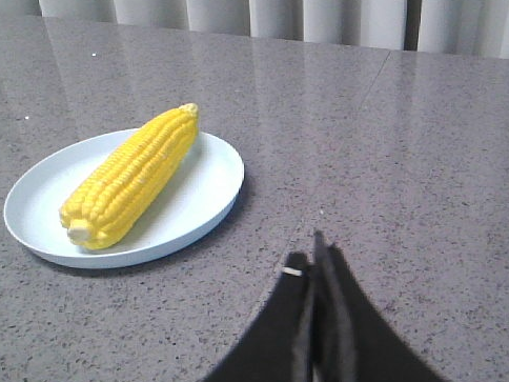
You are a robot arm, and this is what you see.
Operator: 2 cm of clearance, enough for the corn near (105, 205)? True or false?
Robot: False
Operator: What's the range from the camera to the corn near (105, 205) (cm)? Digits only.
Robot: 35.9
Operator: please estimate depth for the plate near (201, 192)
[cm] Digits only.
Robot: 44.0
